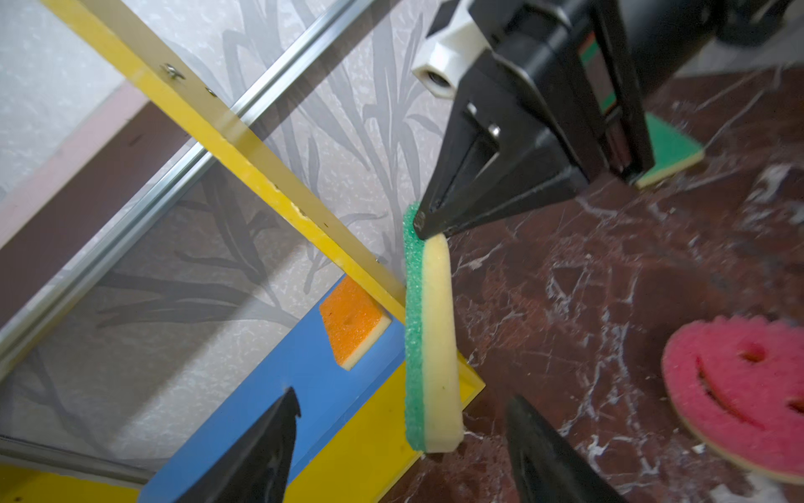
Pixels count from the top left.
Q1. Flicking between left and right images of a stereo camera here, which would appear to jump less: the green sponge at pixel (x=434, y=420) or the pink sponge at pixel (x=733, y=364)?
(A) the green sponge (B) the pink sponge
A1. B

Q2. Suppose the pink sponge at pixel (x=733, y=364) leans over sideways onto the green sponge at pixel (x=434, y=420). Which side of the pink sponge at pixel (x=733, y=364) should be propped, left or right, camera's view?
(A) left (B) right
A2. A

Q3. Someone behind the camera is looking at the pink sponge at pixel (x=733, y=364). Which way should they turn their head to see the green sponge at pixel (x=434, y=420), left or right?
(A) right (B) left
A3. B

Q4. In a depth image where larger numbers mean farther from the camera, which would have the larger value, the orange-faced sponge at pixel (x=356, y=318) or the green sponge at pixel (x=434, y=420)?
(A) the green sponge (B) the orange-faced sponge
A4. B

